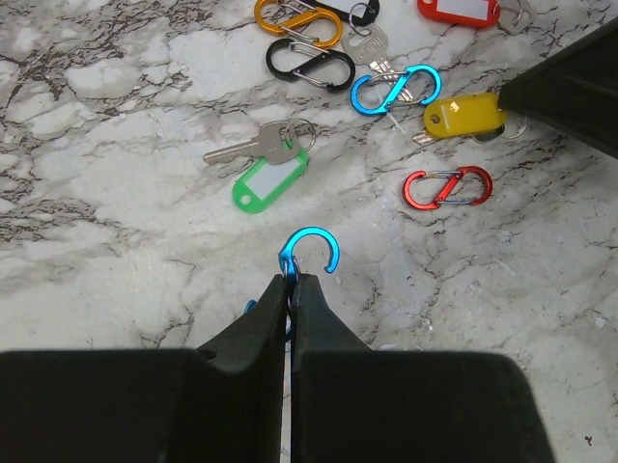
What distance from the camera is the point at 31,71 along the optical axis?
0.209 m

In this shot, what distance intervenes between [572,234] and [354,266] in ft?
0.420

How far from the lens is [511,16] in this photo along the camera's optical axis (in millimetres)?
221

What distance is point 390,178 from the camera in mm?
214

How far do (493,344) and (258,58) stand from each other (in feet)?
0.690

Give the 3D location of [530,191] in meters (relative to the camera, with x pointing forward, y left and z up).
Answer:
(0.217, -0.126, 0.026)

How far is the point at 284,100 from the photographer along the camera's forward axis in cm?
21.4

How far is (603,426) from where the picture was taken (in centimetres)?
21.1

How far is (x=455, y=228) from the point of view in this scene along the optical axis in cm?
21.4

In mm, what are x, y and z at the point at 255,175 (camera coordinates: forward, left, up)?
(208, 31, 34)

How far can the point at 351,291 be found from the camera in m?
0.210

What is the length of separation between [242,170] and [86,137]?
8.9cm

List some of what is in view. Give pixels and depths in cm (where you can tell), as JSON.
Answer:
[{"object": "blue S-shaped carabiner keyring", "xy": [309, 253]}, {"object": "green key tag", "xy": [270, 183], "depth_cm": 20.8}]

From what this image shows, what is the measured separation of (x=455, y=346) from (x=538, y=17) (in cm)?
20.0

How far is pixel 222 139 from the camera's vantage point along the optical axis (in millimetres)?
212
